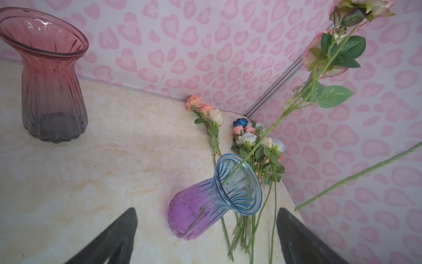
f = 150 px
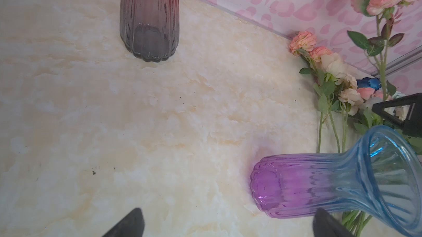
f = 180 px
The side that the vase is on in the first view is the left.
